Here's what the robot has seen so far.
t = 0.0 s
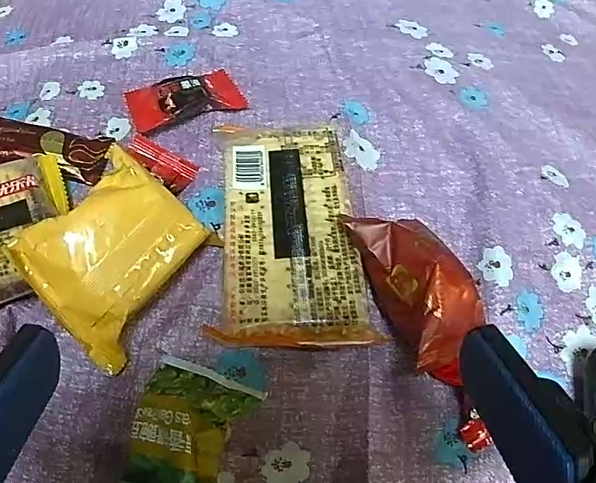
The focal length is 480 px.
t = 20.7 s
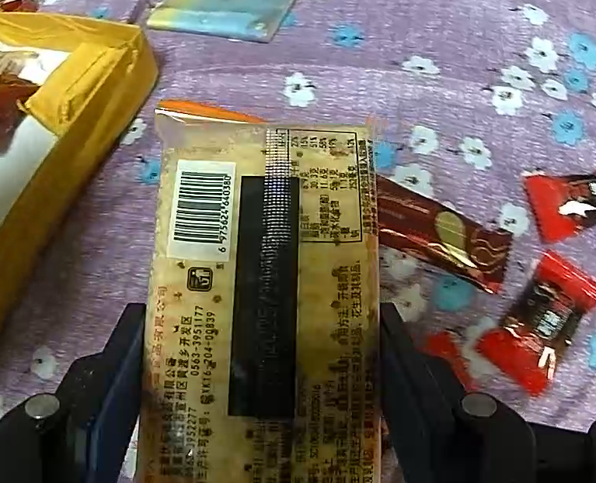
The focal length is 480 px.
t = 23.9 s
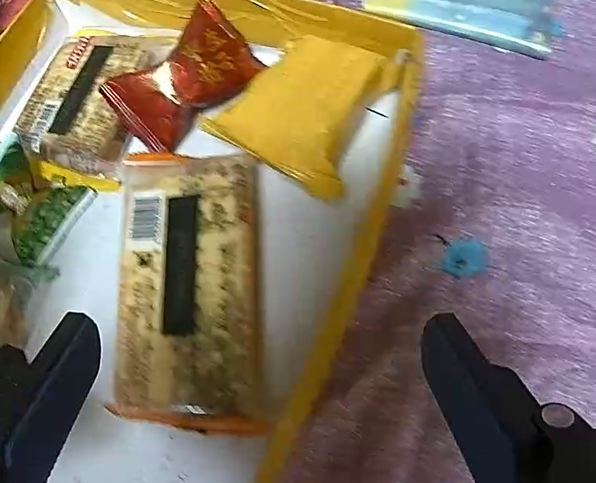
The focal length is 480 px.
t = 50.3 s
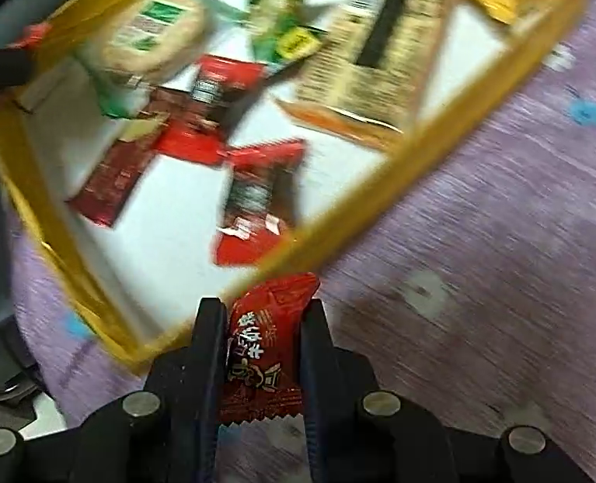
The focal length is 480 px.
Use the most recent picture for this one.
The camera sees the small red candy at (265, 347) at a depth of 111mm.
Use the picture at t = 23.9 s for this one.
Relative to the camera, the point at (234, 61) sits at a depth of 218mm.
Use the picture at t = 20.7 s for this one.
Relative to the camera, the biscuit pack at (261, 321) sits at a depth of 109mm.
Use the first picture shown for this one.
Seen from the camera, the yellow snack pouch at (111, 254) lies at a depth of 175mm.
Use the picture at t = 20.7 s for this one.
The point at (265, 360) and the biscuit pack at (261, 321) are 9mm apart.
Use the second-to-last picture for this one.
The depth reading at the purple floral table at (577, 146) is 195mm.
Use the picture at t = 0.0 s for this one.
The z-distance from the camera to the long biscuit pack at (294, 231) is 202mm.
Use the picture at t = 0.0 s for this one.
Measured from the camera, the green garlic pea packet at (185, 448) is 144mm away.
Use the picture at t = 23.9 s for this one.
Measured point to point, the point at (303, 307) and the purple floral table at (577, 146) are 147mm apart.
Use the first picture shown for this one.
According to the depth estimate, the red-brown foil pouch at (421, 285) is 178mm from the camera.
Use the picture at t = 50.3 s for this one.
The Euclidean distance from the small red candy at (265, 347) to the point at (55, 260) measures 120mm.
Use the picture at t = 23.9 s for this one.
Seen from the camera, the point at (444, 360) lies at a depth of 99mm.
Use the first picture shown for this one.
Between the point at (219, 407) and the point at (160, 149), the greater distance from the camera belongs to the point at (160, 149).
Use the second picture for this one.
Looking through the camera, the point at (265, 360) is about 106mm away.
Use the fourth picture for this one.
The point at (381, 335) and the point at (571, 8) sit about 195mm from each other.
